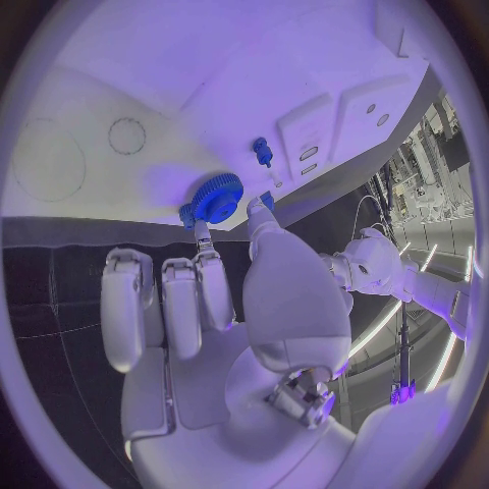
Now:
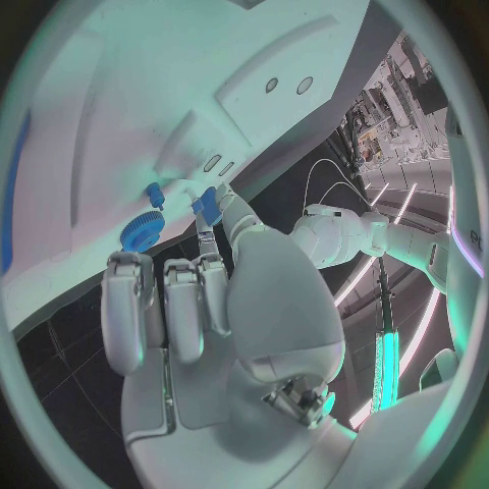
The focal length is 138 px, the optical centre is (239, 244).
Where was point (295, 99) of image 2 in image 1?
[374, 128]
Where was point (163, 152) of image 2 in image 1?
[294, 111]
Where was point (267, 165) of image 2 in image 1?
[322, 189]
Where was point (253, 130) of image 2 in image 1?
[342, 141]
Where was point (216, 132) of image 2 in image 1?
[327, 125]
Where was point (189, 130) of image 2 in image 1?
[321, 107]
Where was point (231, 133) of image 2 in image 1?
[331, 135]
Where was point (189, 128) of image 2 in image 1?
[322, 105]
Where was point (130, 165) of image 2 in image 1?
[271, 97]
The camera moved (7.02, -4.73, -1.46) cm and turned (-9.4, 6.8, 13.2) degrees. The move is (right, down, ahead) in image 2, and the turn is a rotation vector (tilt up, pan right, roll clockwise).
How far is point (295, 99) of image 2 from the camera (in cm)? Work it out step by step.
In image 1: (374, 128)
Lens distortion: too large to triangulate
Depth by eye ≈ 11.3 cm
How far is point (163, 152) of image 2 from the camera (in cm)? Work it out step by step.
In image 1: (294, 111)
Lens distortion: too large to triangulate
Depth by eye ≈ 8.6 cm
